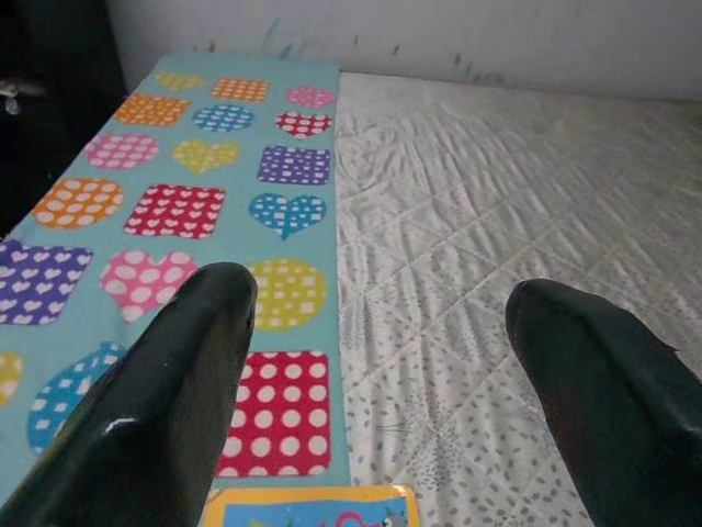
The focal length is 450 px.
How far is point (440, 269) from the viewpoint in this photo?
26.33 inches

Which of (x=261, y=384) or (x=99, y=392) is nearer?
(x=99, y=392)

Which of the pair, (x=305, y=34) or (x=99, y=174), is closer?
(x=99, y=174)

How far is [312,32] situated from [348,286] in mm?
955

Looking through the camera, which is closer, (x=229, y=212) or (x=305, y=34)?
(x=229, y=212)

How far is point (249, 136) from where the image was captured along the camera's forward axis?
0.93m

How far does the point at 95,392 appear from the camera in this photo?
0.06 metres

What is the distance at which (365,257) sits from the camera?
26.54 inches

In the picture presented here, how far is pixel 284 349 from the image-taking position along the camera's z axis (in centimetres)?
53.1

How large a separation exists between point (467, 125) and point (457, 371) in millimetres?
756

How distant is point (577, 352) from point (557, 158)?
105.4 cm

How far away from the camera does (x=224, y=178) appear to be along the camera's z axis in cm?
80.6

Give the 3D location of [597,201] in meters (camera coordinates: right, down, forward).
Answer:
(0.481, -0.120, 0.872)

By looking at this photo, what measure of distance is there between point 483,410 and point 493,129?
807mm

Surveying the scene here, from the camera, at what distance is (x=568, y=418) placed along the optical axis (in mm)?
79

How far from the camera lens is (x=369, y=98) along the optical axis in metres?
1.17

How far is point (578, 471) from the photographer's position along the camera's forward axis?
0.08 meters

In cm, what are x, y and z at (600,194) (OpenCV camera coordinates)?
(50.0, -13.6, 89.4)

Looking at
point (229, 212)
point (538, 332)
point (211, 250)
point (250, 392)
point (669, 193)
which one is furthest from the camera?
point (669, 193)

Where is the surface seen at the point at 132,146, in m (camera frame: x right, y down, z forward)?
(-0.422, -0.221, 0.848)

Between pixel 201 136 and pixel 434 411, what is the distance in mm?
717

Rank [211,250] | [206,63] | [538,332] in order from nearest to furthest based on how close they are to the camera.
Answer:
1. [538,332]
2. [211,250]
3. [206,63]

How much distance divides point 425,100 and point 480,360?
0.87 m
